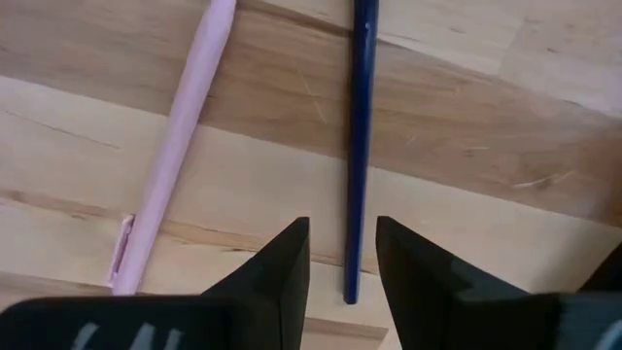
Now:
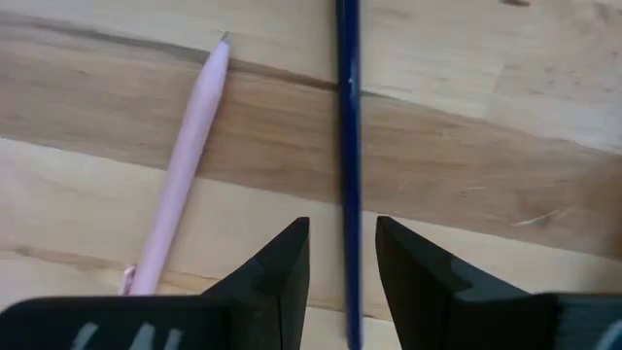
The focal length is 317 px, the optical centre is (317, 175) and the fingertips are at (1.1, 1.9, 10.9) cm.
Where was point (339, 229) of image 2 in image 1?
[342, 183]
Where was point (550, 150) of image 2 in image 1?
[558, 112]
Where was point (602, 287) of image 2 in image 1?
[591, 250]
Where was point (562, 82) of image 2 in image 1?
[580, 41]
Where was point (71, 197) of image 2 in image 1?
[67, 142]
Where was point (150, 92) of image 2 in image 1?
[150, 30]
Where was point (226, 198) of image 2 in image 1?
[228, 149]
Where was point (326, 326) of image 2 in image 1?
[324, 280]
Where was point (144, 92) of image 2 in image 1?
[144, 29]
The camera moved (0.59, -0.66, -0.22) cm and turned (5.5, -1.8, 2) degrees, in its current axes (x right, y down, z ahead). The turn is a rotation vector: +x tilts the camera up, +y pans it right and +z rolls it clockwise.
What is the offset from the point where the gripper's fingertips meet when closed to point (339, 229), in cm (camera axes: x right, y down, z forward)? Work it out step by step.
Same point in image 1: (342, 183)
Lens distortion: small
Without the rotation = (342, 183) rotated by (-5.5, 1.8, -2) degrees = (353, 213)
Disparity in y = 213 − 229 = -16 px
Pixels from centre = 213 − 175 = 38 px
Depth = (focal length × move down − pixels from centre × move ahead) / disparity = (317 × (-0.66) − 38 × (-0.22)) / (-16) = (-209.22 − (-8.36)) / (-16) = -200.86 / (-16) = 12.6 cm
Right of the camera = (x − centre x) × depth / focal length = (339 − 317) × 12.6 / 317 = 0.9 cm
Down from the camera = (y − centre y) × depth / focal length = (229 − 175) × 12.6 / 317 = 2.1 cm
From the fingertips = (right, down, depth) − fingertips = (0.9, 2.1, 12.6) − (1.1, 1.9, 10.9) = (-0.2, 0.2, 1.7) cm
Between the fingers? maybe
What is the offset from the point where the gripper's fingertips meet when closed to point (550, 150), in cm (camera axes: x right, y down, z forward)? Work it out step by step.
Same point in image 1: (558, 112)
Lens distortion: small
Without the rotation = (558, 112) rotated by (-5.5, 1.8, -2) degrees = (568, 133)
Disparity in x = 568 − 550 = 18 px
Pixels from centre = 568 − 317 = 251 px
Depth = (focal length × move right − pixels from centre × move ahead) / disparity = (317 × 0.59 − 251 × (-0.22)) / 18 = (187.03 − (-55.22)) / 18 = 242.25 / 18 = 13.5 cm
Right of the camera ≈ 10.1 cm
Down from the camera ≈ -1.1 cm
From the fingertips = (right, down, depth) − fingertips = (10.1, -1.1, 13.5) − (1.1, 1.9, 10.9) = (9.0, -3.0, 2.6) cm
Between the fingers? no
